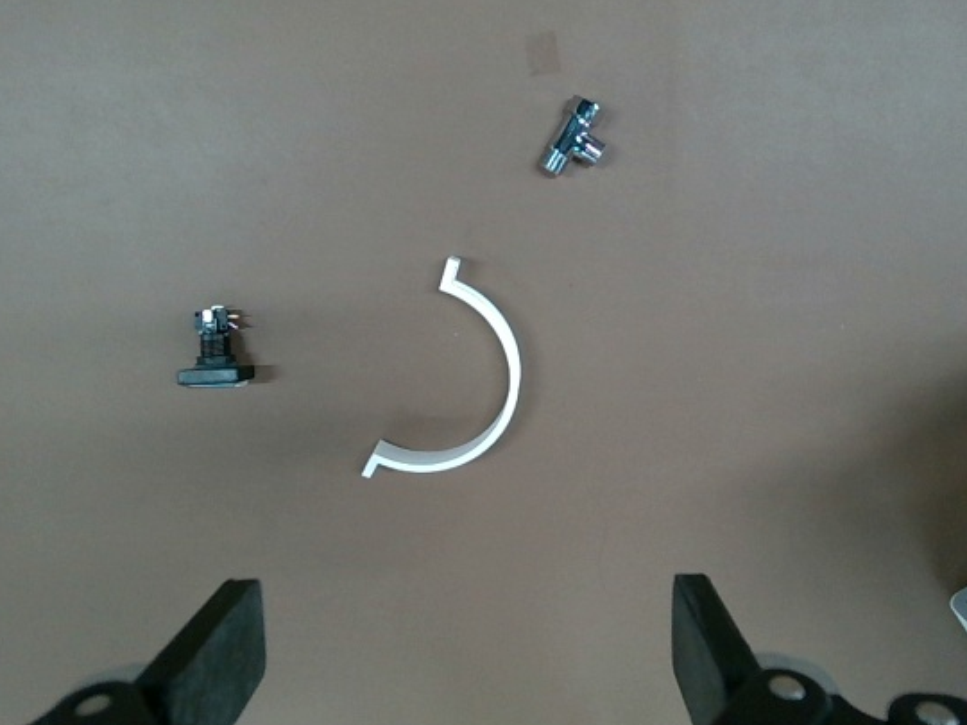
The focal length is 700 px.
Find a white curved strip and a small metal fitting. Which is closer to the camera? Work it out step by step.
White curved strip: at (389, 455), depth ≈ 57.2 cm
Small metal fitting: at (575, 144), depth ≈ 51.4 cm
Compare the depths: 51.4 < 57.2
Closer: small metal fitting
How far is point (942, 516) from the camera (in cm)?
57.8
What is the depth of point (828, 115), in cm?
51.7
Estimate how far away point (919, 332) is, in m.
0.547
